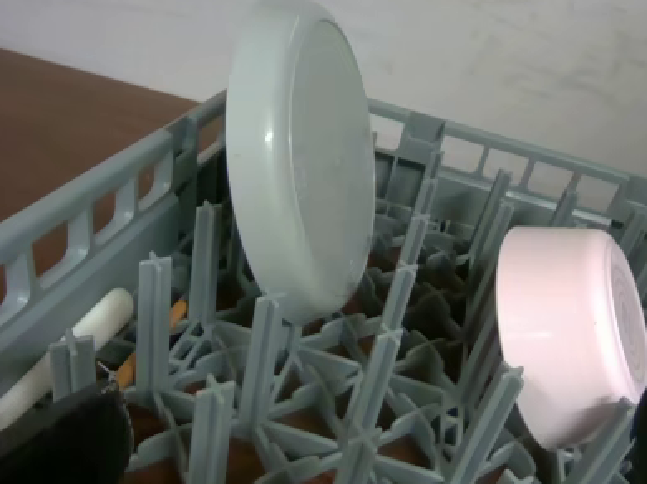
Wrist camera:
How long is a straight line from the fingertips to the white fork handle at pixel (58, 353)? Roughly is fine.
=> roughly 6 inches
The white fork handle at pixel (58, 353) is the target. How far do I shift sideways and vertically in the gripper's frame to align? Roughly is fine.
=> left: 4 inches, then down: 2 inches
